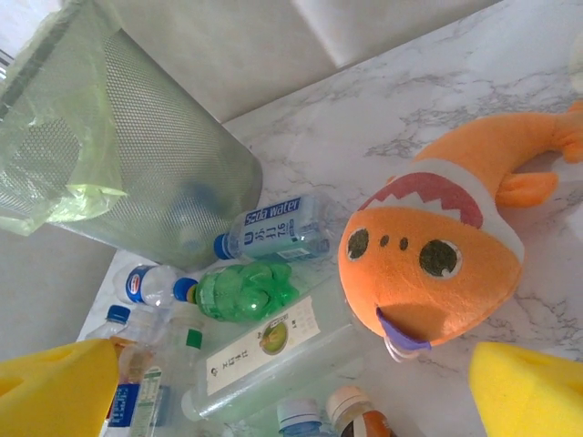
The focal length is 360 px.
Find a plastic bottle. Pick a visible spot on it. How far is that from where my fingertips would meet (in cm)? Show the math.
Where the fingertips would meet: at (293, 359), depth ≈ 9.3 cm
Plastic bottle: at (233, 293), depth ≈ 35.0 cm
Forward = object depth - fingertip depth = 35.0 - 9.3 = 25.7 cm
Right of the fingertips ≈ -5.7 cm
Down from the fingertips ≈ 3.4 cm
Total distance = sqrt(forward^2 + right^2 + down^2) = sqrt(25.7^2 + (-5.7)^2 + 3.4^2) = 26.5 cm
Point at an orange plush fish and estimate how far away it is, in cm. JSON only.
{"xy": [430, 255], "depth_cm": 21.0}
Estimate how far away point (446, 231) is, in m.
0.212
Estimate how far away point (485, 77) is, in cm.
35.3
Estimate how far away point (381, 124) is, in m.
0.416
